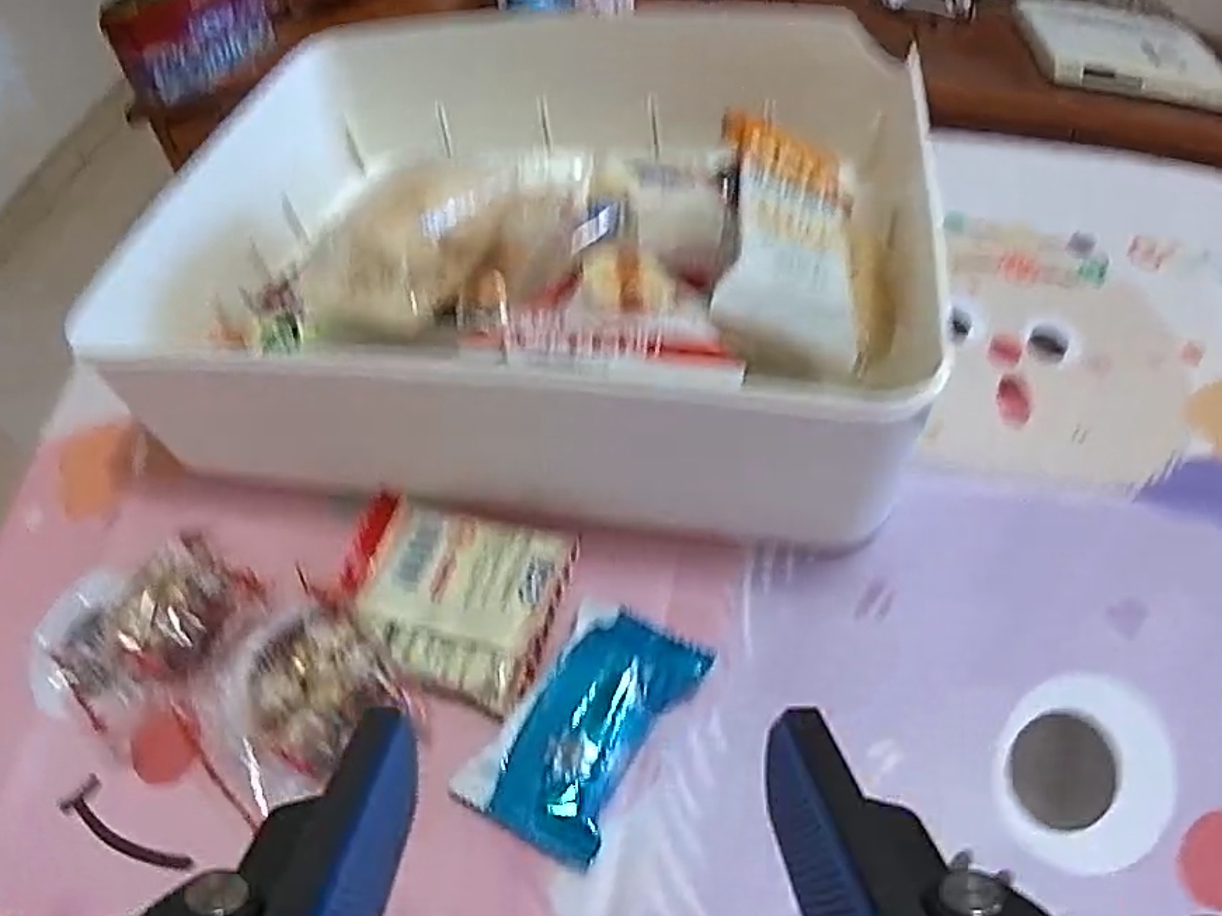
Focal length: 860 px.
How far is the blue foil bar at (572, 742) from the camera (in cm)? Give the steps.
Actual span: about 7.5 cm
Opposite edges: (515, 835), (648, 620)
Span in the image = sqrt((648 - 515)^2 + (835 - 620)^2) = 253 px
Distance from the camera = focal length * actual span / span in the image = 860 * 7.5 / 253 = 25.5 cm
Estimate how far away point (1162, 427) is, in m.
0.293
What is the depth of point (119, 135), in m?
2.098
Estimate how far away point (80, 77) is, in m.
1.980
